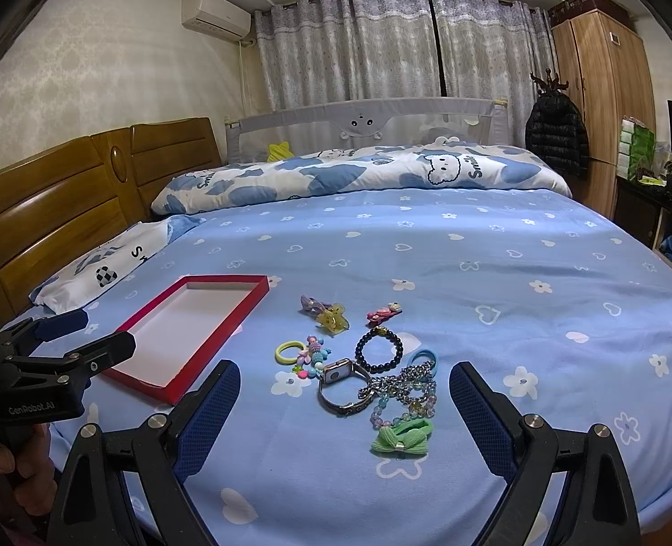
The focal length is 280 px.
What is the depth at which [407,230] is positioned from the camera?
2.175 ft

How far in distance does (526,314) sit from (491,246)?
9.68 inches

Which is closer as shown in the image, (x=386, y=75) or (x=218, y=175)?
(x=218, y=175)

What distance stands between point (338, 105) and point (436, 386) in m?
1.719

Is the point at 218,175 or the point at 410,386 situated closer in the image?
the point at 410,386

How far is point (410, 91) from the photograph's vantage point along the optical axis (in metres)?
1.894

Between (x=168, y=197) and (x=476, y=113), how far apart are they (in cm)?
179.9

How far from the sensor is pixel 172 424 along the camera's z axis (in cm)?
6.4

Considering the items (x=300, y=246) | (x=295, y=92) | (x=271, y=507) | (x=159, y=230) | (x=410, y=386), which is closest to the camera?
(x=271, y=507)

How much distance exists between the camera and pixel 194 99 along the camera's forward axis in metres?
1.503

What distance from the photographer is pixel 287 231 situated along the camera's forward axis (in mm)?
760

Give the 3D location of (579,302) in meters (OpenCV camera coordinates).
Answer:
(0.390, 0.042, 0.316)

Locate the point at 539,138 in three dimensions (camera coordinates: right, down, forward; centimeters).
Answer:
(162.6, -110.8, 159.7)

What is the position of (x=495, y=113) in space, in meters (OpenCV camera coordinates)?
(0.976, -1.009, 1.310)

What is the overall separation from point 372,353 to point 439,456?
0.499 ft

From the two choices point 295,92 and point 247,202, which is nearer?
point 247,202

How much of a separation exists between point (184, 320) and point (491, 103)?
6.133 feet

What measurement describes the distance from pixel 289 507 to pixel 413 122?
5.983 ft

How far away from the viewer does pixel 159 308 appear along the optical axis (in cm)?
45.5

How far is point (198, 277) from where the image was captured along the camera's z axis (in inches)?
20.70

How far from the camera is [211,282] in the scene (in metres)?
0.518

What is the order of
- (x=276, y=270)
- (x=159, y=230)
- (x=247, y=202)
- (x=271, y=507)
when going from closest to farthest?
(x=271, y=507)
(x=276, y=270)
(x=159, y=230)
(x=247, y=202)

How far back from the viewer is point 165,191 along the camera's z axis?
118.1cm
